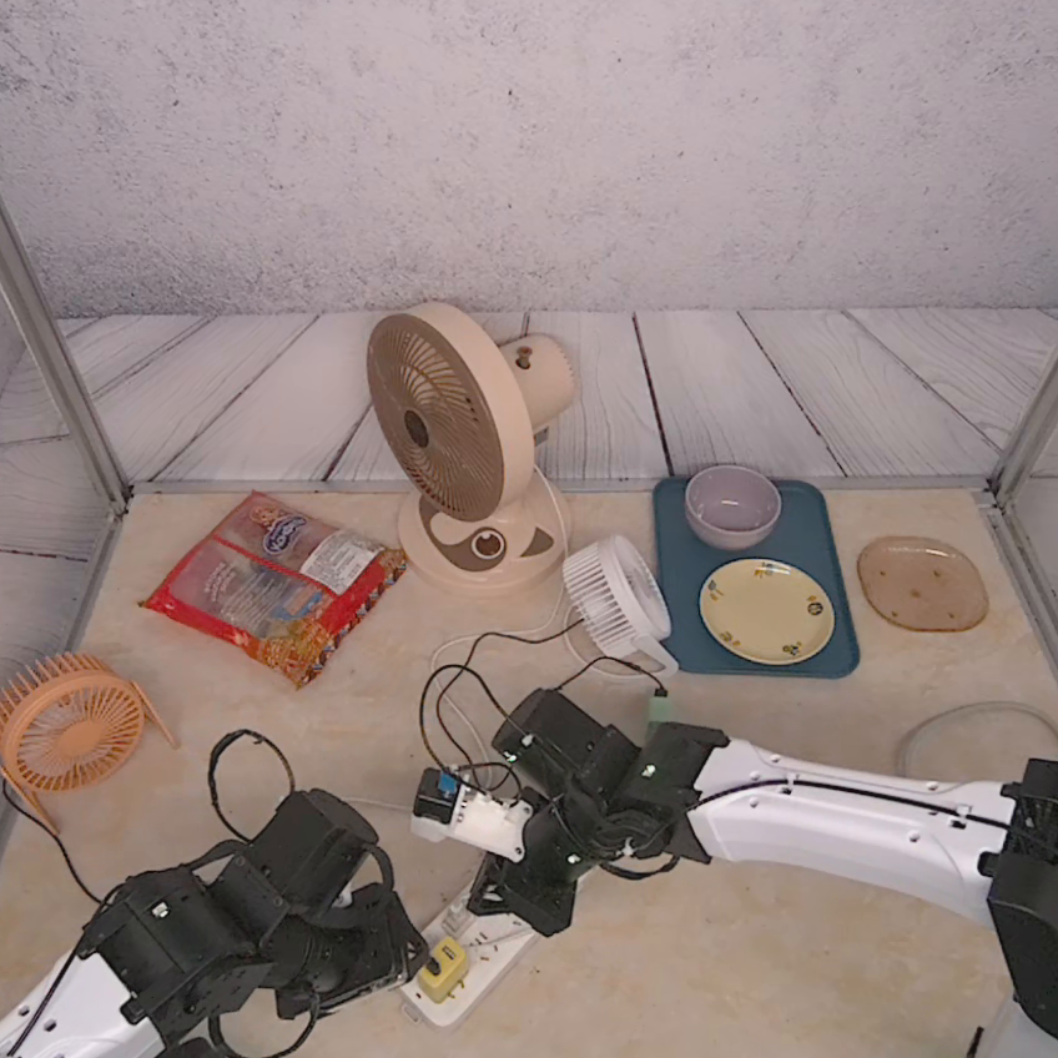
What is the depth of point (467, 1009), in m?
0.805
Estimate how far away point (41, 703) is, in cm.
86.5
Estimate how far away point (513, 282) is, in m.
1.050
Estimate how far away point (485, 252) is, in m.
1.027
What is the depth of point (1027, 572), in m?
1.193
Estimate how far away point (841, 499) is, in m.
1.227
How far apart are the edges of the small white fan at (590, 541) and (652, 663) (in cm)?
14.7
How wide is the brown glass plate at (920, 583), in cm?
14.6
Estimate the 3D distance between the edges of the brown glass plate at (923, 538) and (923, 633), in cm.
12.2
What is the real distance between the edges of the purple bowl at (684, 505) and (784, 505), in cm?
11.9
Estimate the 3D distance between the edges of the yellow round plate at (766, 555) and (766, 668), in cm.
14.8
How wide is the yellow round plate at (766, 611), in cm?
16.2
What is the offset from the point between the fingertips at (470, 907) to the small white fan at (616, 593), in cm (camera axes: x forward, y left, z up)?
18.4, -14.2, 25.4
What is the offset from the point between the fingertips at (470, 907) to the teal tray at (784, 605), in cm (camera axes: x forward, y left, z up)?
31.2, -35.1, 23.4
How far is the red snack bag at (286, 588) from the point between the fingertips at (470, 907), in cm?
44.5
